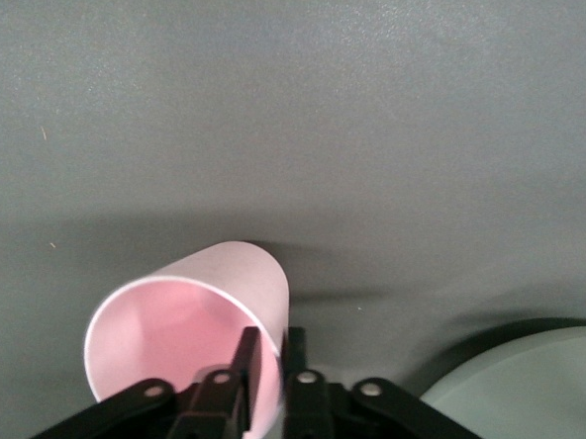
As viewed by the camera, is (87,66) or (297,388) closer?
(297,388)

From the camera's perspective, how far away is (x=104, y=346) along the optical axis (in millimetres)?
149

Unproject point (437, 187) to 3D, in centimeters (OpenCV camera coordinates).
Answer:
(7.7, -1.7, 20.6)

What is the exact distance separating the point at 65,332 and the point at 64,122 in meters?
0.122

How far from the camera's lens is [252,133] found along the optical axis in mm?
199

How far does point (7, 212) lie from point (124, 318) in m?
0.108

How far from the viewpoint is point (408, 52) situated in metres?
0.191

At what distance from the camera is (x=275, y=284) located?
0.606 feet

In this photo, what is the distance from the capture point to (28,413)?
23.5 cm

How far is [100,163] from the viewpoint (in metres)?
0.201

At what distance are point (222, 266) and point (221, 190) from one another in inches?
2.35

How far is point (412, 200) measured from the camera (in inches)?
8.17

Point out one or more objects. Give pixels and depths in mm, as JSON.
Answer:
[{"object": "cup", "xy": [184, 324], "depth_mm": 195}]

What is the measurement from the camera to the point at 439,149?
0.202 metres

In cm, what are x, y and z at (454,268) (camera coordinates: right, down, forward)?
(9.1, 2.8, 21.6)

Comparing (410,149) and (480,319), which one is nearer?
(410,149)

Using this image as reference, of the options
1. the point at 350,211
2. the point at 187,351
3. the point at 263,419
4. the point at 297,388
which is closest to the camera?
the point at 297,388

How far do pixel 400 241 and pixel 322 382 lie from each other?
0.113 metres
